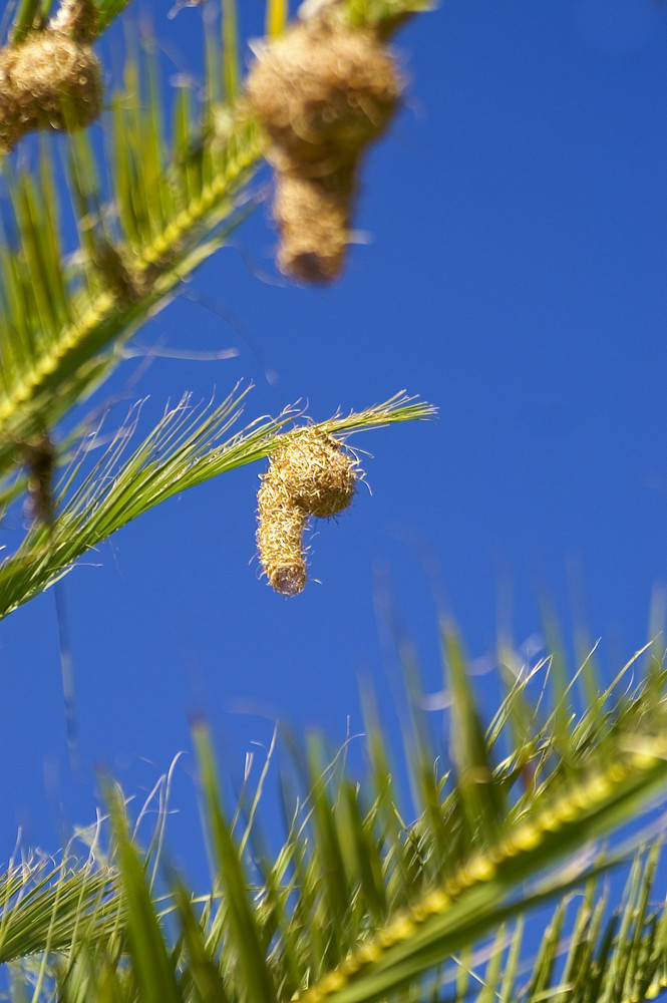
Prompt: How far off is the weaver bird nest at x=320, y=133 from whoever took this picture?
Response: 149 cm

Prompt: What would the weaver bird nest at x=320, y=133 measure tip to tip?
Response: 23 cm

